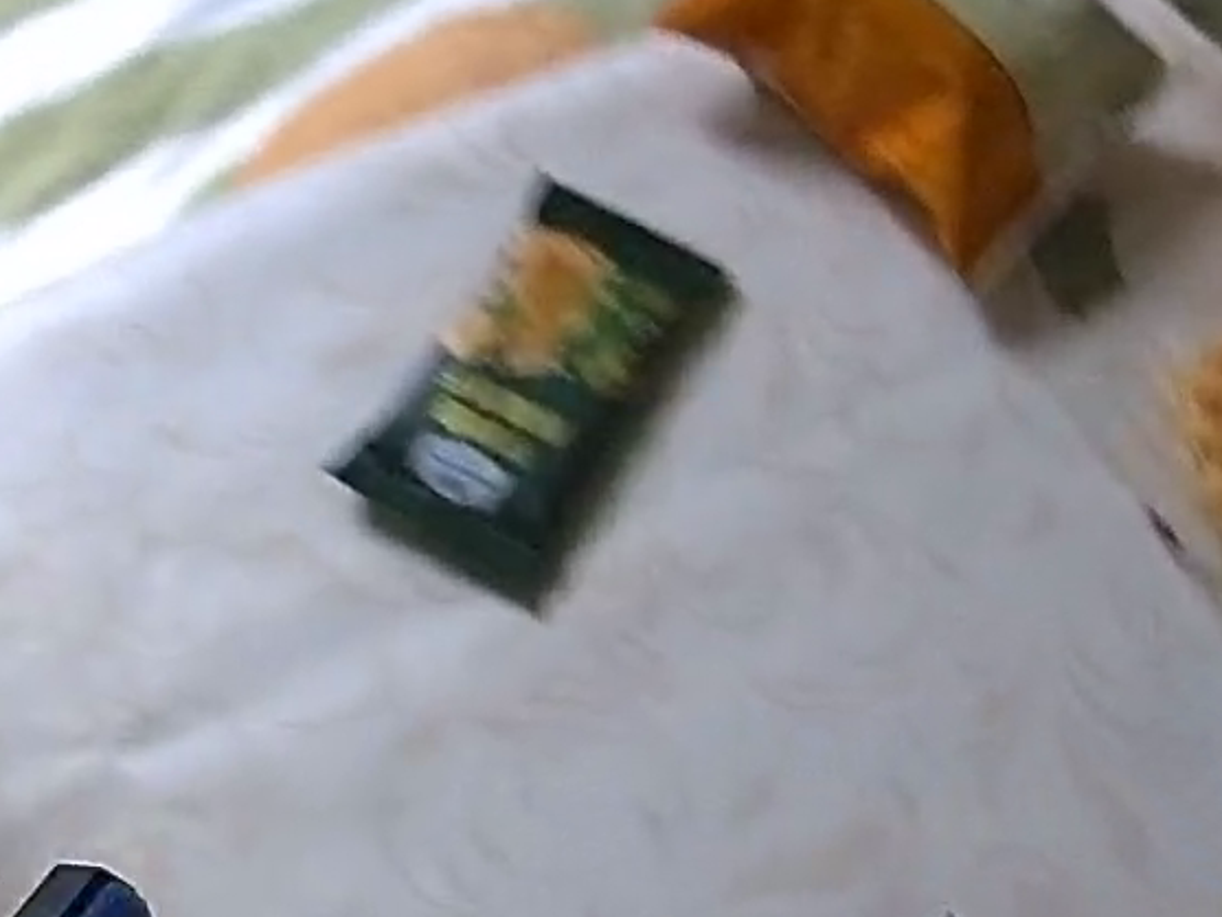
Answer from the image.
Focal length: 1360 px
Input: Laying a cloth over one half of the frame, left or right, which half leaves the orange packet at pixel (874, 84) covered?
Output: right
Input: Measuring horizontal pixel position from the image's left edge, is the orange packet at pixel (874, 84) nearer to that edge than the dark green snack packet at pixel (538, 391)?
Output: no
